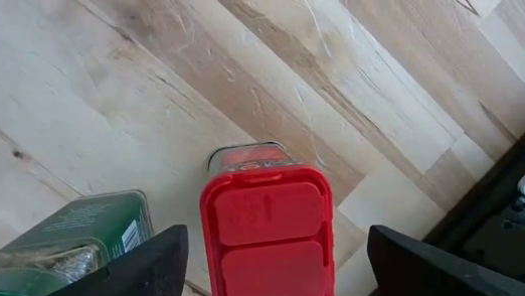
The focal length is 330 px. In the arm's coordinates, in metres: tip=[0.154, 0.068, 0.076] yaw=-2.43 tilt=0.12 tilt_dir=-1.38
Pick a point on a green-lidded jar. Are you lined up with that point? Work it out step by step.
Green-lidded jar: pixel (72, 247)
Where the gripper would land: (278, 229)
Offset right in the image ≈ -0.075 m
Offset up in the image ≈ -0.007 m
Image right, in the arm's axes = (cos(yaw), sin(yaw)) = (cos(-2.43), sin(-2.43)) = (-0.757, -0.653)
Image up, in the arm's axes = (-sin(yaw), cos(yaw)) = (0.653, -0.757)
Move = offset right × image right + offset up × image up = -0.075 × (-0.757, -0.653) + (-0.007) × (0.653, -0.757) = (0.052, 0.054) m
Goal = tip + move = (0.154, 0.068) + (0.052, 0.054) = (0.206, 0.122) m
Distance to move = √(0.052² + 0.054²) = 0.075 m
Lined up (within 0.02 m)? 0.075 ≥ 0.02, so no
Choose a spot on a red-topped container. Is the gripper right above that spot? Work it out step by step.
Red-topped container: pixel (267, 250)
Where the gripper would land: (278, 229)
Offset right in the image ≈ -0.004 m
Offset up in the image ≈ -0.008 m
Image right, in the arm's axes = (cos(yaw), sin(yaw)) = (cos(-2.43), sin(-2.43)) = (-0.757, -0.653)
Image up, in the arm's axes = (-sin(yaw), cos(yaw)) = (0.653, -0.757)
Move = offset right × image right + offset up × image up = -0.004 × (-0.757, -0.653) + (-0.008) × (0.653, -0.757) = (-0.002, 0.009) m
Goal = tip + move = (0.154, 0.068) + (-0.002, 0.009) = (0.152, 0.077) m
Distance to move = √((-0.002)² + 0.009²) = 0.009 m
Lined up (within 0.02 m)? 0.009 < 0.02, so yes
